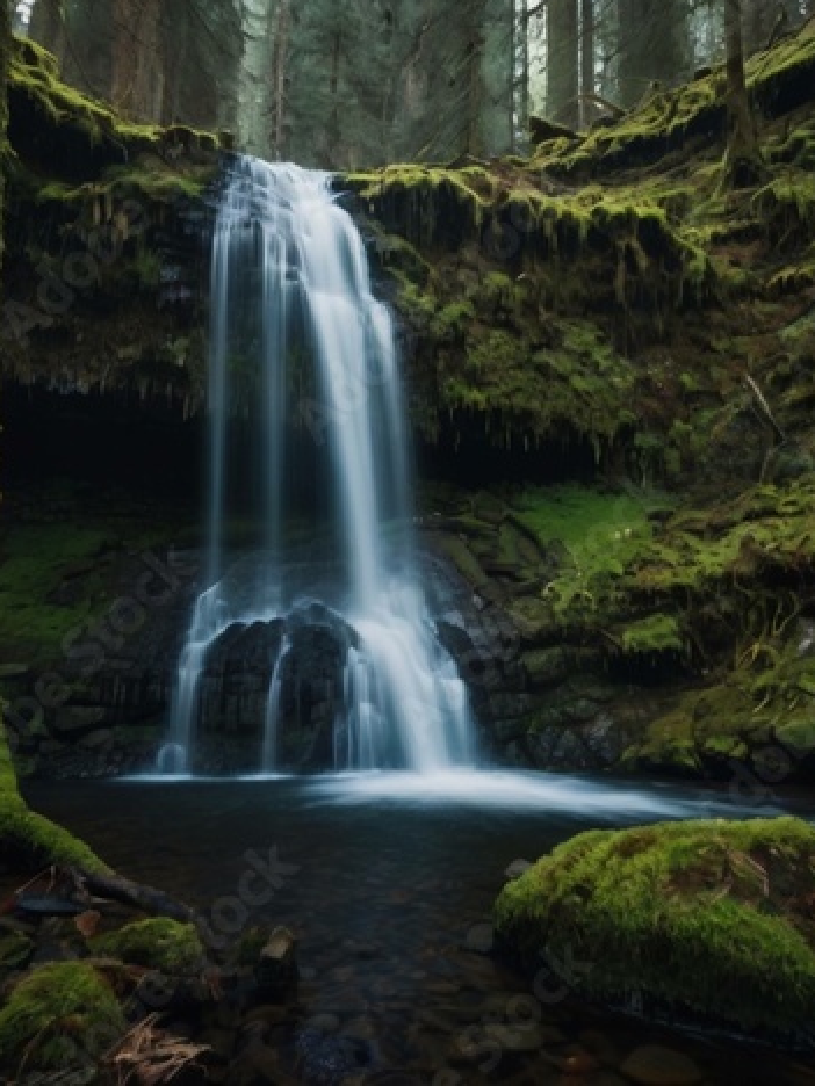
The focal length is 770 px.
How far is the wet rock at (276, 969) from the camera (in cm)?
310.0
